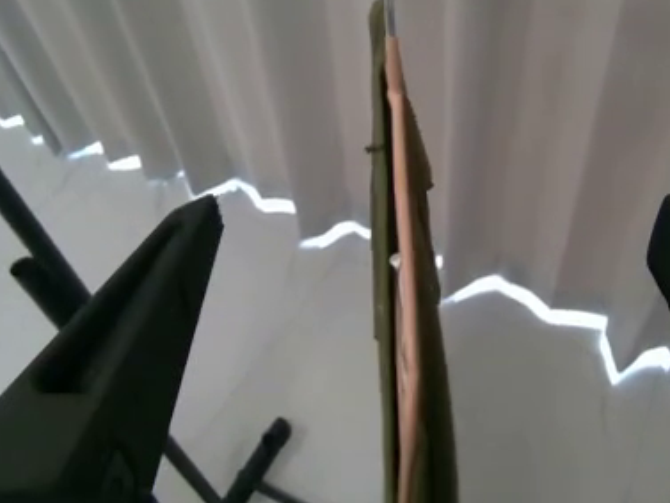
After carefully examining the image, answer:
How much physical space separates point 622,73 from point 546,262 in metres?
0.503

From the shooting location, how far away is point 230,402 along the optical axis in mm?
1277

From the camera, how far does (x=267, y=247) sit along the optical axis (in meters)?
1.539

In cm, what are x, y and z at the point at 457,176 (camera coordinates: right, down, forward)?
(25.3, -15.4, 115.5)

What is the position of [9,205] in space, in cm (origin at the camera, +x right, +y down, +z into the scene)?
(-29.4, -4.3, 55.0)

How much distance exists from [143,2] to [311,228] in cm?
64.6

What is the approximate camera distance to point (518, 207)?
1.159 metres

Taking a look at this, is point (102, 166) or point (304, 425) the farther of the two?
point (102, 166)

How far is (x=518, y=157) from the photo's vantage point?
105.1 cm

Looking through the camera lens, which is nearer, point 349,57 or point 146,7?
point 349,57

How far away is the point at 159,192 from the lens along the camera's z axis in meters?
1.719

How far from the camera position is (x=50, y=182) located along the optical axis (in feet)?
5.898

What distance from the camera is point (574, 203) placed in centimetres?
103.1

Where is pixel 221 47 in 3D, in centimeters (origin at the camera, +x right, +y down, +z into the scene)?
(-24.7, -45.1, 127.7)

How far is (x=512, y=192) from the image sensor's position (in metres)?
1.141

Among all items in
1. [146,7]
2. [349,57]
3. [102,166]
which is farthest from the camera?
[102,166]

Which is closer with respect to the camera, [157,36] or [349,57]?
[349,57]

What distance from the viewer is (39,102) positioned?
174.0 centimetres

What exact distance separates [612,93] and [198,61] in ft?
3.084

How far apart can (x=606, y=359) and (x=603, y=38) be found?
2.397ft

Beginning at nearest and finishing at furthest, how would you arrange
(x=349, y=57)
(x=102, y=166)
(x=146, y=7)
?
(x=349, y=57) → (x=146, y=7) → (x=102, y=166)

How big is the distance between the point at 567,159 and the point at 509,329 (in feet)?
1.551

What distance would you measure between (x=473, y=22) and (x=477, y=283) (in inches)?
26.28
